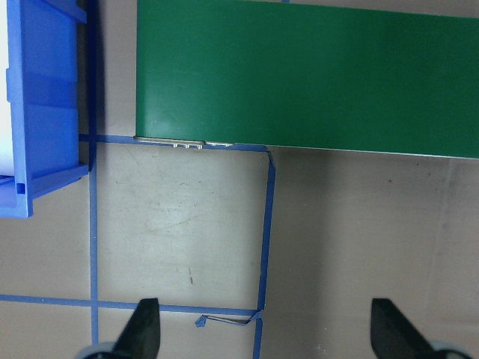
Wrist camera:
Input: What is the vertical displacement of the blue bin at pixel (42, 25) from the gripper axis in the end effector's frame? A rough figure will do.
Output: Just 0.19 metres up.
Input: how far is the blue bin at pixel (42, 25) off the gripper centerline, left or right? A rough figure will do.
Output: From here, 0.22 metres to the left.
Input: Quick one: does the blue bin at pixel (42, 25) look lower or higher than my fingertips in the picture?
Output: In the picture, the blue bin at pixel (42, 25) appears higher than the fingertips.
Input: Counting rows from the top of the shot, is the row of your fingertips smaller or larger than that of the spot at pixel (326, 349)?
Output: The row number is smaller for the fingertips.
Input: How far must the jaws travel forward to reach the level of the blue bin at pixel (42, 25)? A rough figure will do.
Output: About 0.21 metres along the axis.
